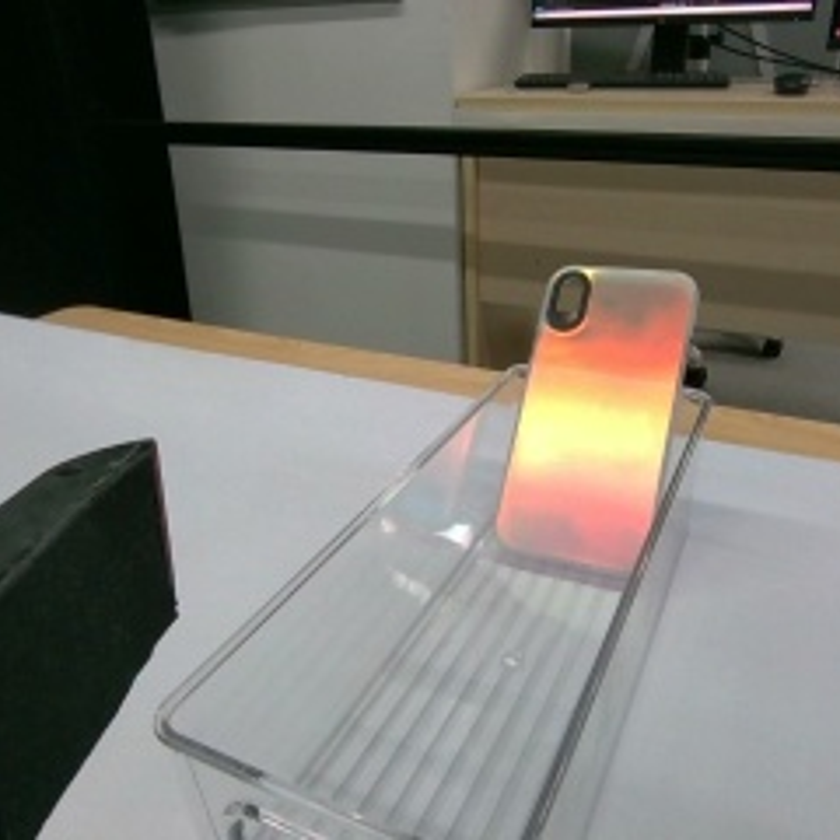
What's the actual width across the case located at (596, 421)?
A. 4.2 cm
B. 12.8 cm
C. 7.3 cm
C.

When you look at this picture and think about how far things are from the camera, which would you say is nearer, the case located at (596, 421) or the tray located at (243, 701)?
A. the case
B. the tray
B.

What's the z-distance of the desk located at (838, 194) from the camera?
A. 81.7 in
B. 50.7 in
B.

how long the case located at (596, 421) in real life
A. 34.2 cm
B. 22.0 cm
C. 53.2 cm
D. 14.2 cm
D.

